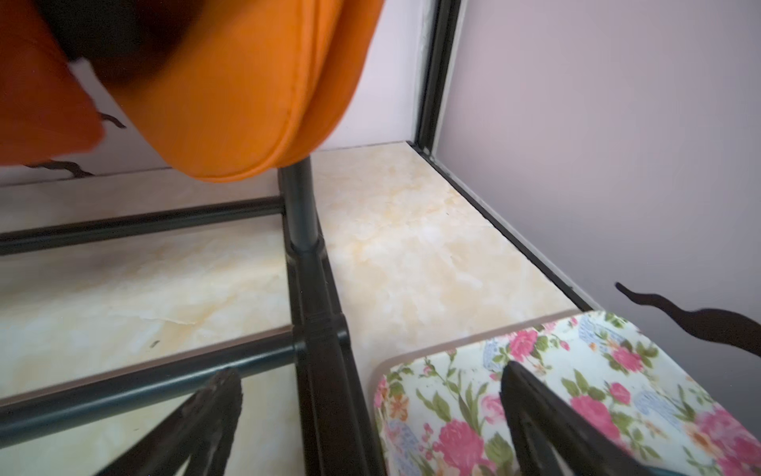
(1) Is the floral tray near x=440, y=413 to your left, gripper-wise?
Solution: No
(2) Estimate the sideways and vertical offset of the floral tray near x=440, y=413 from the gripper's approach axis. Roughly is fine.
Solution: 0.04 m right, then 0.09 m down
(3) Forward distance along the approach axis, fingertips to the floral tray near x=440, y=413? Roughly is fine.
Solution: 0.04 m
